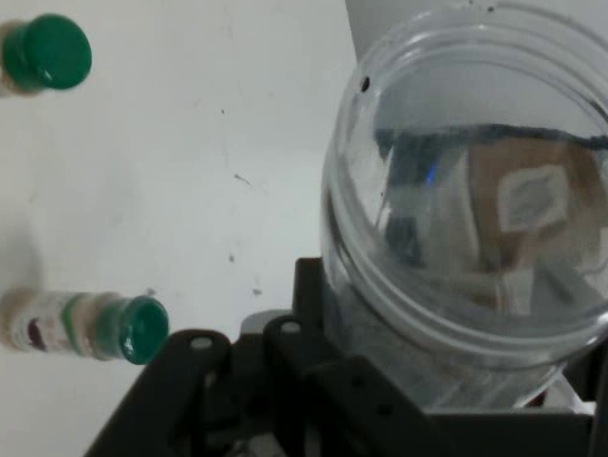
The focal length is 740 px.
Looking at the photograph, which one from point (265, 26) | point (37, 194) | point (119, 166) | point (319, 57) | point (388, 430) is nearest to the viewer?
point (388, 430)

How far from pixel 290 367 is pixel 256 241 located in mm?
538

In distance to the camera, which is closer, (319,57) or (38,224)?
(38,224)

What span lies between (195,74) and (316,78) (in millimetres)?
190

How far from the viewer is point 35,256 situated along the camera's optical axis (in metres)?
0.469

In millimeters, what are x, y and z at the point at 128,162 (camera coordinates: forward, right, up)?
(536, -126, 47)

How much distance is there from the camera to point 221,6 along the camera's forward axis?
2.058 ft

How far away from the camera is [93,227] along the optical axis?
50.9cm

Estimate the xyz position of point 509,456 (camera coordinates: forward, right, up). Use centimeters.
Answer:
(10.9, 3.0, -3.3)

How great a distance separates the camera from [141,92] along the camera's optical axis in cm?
54.8

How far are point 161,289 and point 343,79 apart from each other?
0.353 m

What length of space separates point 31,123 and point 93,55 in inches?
2.86

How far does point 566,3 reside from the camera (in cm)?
96.9

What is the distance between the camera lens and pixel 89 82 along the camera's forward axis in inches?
19.90

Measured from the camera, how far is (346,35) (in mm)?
812

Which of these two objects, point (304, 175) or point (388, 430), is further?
point (304, 175)

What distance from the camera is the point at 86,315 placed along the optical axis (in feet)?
1.344

